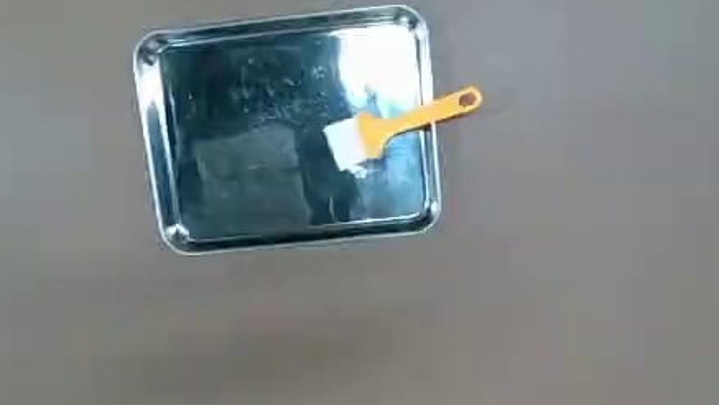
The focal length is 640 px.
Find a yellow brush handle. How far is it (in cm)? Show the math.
Pixel: (377, 130)
Endpoints: (363, 137), (478, 108)
Apparent span = sqrt((478 - 363)^2 + (137 - 108)^2) = 119 px
Real span ≈ 10.7 cm
Distance = focal length * real span / apparent span = 640 * 10.7 / 119 = 57.5 cm
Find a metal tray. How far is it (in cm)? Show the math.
Pixel: (239, 97)
Endpoints: (277, 19), (299, 241)
Apparent span = sqrt((299 - 277)^2 + (241 - 19)^2) = 223 px
Real span ≈ 20.5 cm
Distance = focal length * real span / apparent span = 640 * 20.5 / 223 = 58.8 cm
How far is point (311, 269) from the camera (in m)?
0.623
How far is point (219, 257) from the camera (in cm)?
62.3
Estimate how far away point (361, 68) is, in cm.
58.5
